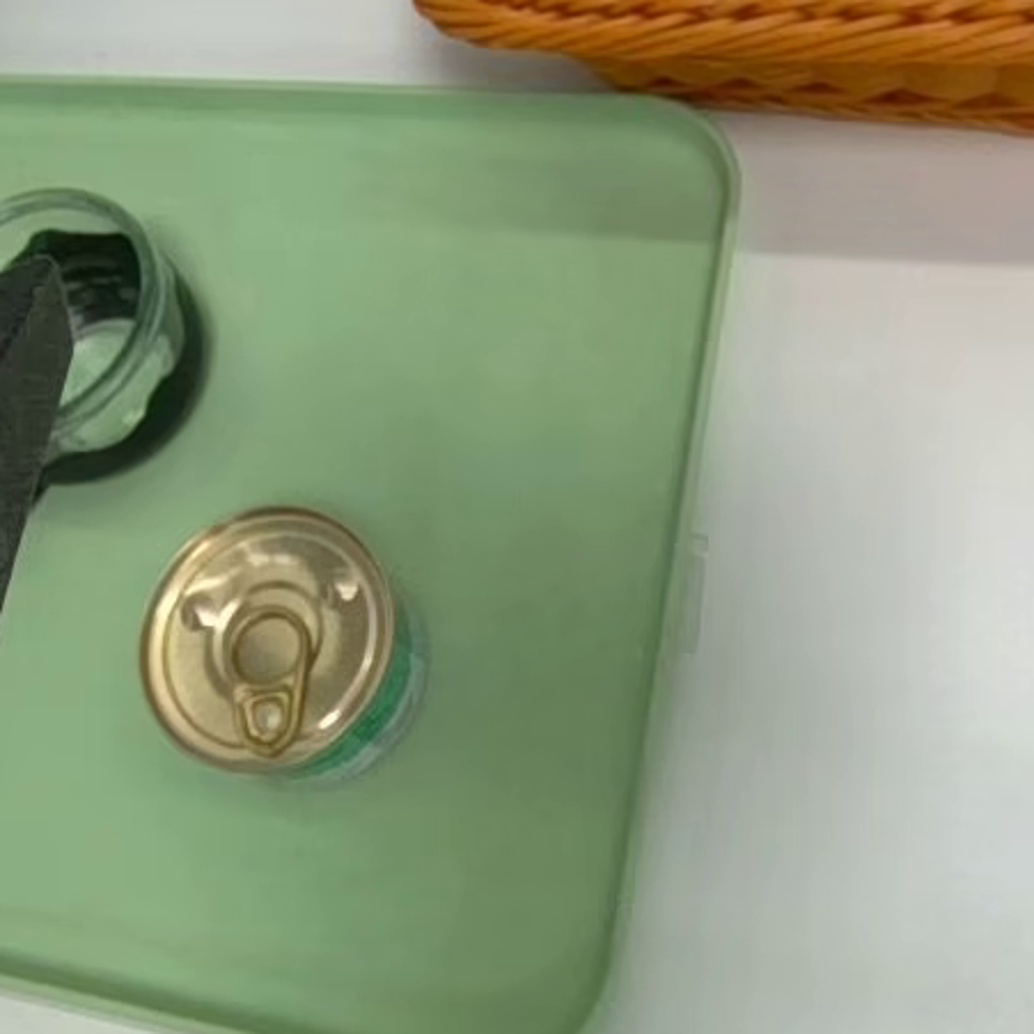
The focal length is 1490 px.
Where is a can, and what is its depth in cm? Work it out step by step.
Location: (278, 643)
Edge pixels: (143, 644), (418, 644)
Apparent span = 418 − 143 = 275 px
Actual span ≈ 6.8 cm
Distance from the camera = focal length × actual span / apparent span = 1490 × 6.8 / 275 = 36.8 cm
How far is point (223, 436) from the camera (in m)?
0.430
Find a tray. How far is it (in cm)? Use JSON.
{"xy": [443, 248], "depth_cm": 44.1}
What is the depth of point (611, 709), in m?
0.372
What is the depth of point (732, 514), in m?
0.388
